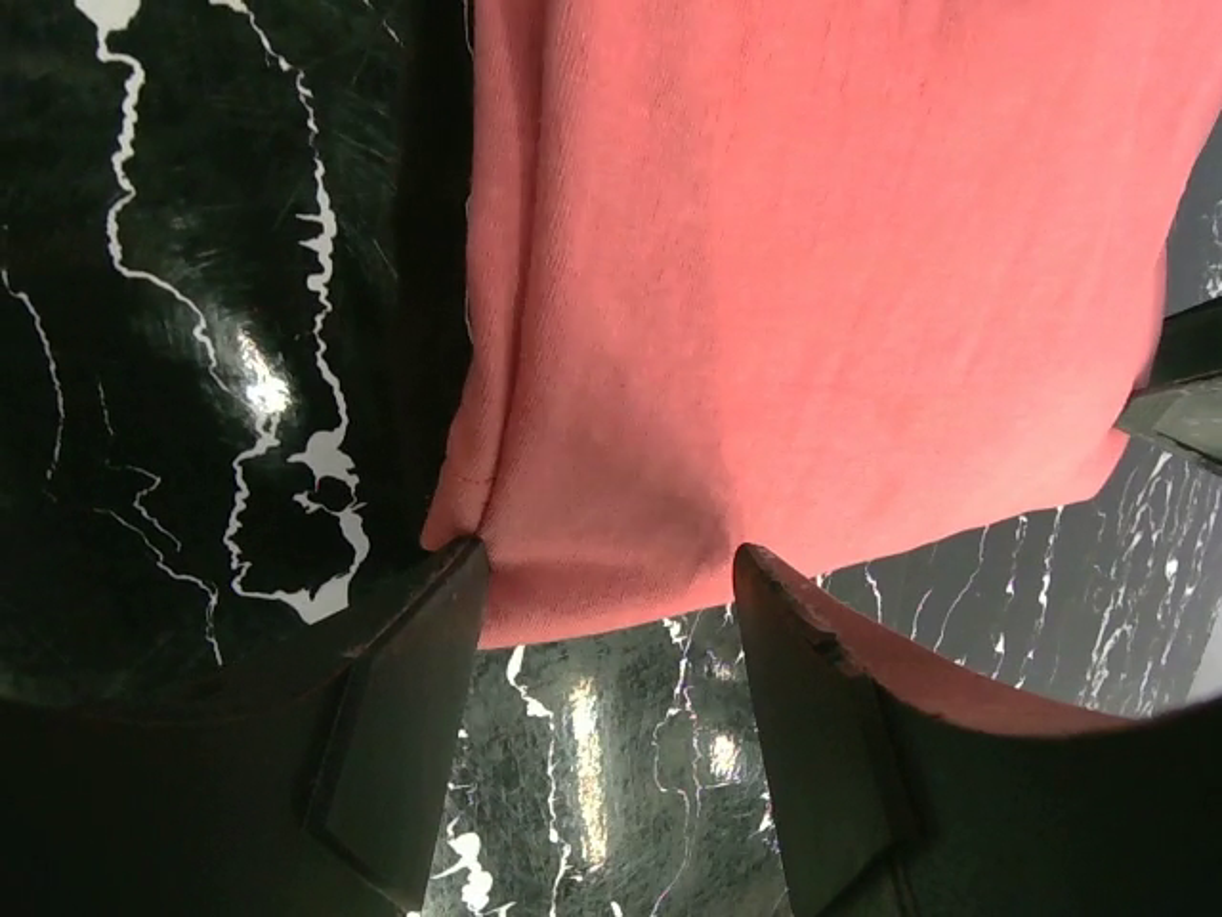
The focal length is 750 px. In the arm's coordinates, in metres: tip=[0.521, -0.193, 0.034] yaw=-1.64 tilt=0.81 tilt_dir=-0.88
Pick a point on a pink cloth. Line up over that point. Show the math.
Pink cloth: pixel (816, 281)
Going straight down, the gripper lands at: (604, 562)
Gap right in the image ≈ 0.040 m
Gap up in the image ≈ 0.054 m
Image right, in the arm's axes = (cos(yaw), sin(yaw)) = (cos(-1.64), sin(-1.64)) = (-0.069, -0.998)
Image up, in the arm's axes = (-sin(yaw), cos(yaw)) = (0.998, -0.069)
Move = gap right * image right + gap up * image up = 0.040 * (-0.069, -0.998) + 0.054 * (0.998, -0.069) = (0.051, -0.044) m
Goal = tip + move = (0.521, -0.193) + (0.051, -0.044) = (0.572, -0.237) m
Length of the move = sqrt(0.051^2 + (-0.044)^2) = 0.067 m
Lined up before moving (within 0.02 m)? 0.067 >= 0.02, so no
